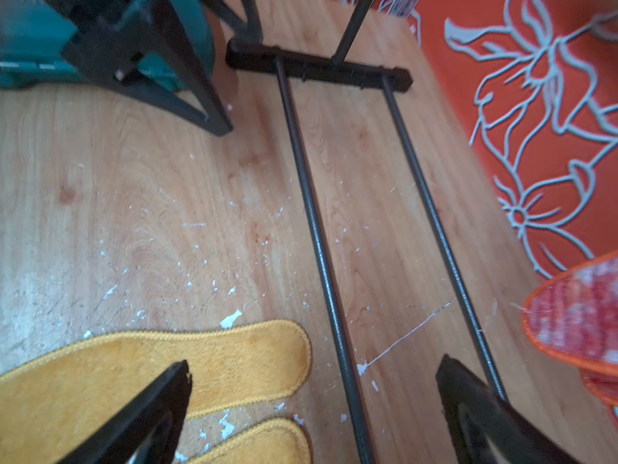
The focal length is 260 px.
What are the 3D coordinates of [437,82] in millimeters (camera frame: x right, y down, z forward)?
(267, -289, 522)

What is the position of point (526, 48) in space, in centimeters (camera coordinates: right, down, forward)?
(36.3, -28.5, 41.6)

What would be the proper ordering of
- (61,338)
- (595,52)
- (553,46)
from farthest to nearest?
(553,46)
(595,52)
(61,338)

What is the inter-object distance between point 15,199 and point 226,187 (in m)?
0.17

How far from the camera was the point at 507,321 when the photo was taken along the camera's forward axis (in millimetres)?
362

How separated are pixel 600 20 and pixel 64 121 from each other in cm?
66.5

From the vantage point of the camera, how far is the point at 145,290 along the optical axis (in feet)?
0.75

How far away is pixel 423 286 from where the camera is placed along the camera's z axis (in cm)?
33.4

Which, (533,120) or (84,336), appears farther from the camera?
(533,120)

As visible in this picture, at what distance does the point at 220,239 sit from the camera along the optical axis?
0.871 feet

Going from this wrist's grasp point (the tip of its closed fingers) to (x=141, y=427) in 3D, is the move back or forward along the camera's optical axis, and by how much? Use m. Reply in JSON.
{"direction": "back", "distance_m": 0.023}

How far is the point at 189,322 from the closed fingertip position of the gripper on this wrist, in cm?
17.5

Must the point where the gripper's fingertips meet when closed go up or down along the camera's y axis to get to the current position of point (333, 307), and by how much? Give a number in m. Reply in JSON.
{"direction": "down", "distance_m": 0.025}

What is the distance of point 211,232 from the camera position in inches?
10.41

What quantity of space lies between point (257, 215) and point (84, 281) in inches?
6.12

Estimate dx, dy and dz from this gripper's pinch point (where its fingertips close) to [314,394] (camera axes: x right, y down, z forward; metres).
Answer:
(0.002, 0.094, 0.151)

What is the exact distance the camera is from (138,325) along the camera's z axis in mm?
219

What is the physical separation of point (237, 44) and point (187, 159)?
0.17 meters

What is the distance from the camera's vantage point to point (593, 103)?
35.9 cm

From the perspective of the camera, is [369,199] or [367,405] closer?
[367,405]

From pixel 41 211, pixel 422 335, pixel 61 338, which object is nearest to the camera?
pixel 61 338

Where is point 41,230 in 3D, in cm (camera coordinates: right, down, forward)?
(-21.9, -0.2, 21.8)

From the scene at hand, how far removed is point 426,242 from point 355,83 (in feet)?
0.87

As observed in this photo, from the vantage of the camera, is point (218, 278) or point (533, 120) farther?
point (533, 120)

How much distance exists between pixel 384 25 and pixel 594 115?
0.39 m

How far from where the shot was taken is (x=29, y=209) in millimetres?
219

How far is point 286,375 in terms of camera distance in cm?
24.3
